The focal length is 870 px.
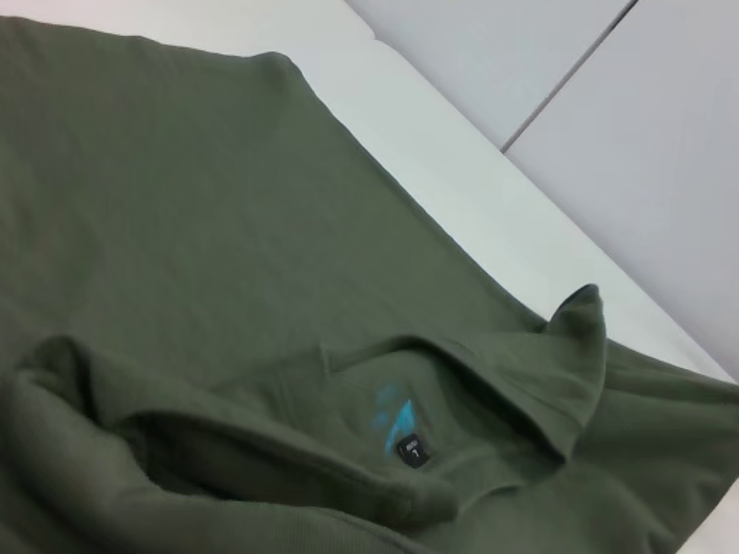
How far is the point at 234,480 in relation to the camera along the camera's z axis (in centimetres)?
31.5

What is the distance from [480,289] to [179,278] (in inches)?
9.98

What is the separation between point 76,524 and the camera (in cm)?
25.9

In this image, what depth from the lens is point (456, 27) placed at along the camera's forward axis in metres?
0.94

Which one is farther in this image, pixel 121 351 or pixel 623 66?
pixel 623 66

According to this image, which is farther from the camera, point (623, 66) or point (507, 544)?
point (623, 66)

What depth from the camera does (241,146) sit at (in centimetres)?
51.1

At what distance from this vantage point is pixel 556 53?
894 millimetres

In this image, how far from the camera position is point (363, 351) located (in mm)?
434

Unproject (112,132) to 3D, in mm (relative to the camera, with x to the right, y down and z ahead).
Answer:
(-130, -73, 440)

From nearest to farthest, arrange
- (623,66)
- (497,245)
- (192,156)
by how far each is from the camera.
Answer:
(192,156)
(497,245)
(623,66)

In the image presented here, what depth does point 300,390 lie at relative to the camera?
381 millimetres

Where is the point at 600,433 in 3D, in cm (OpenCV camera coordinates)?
(13.3, 9.0, 51.0)

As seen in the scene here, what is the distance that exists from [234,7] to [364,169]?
0.22 meters

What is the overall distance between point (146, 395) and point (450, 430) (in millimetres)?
179

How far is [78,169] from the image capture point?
39.9 centimetres

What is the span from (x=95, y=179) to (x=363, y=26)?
1.973 feet

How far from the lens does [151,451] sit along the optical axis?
0.994ft

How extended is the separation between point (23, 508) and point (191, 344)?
11.4cm

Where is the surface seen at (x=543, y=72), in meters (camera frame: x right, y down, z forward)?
(0.179, -0.212, 0.903)

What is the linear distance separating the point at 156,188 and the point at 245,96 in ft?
0.50

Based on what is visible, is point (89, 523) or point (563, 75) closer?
point (89, 523)

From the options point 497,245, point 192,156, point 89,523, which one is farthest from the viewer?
point 497,245
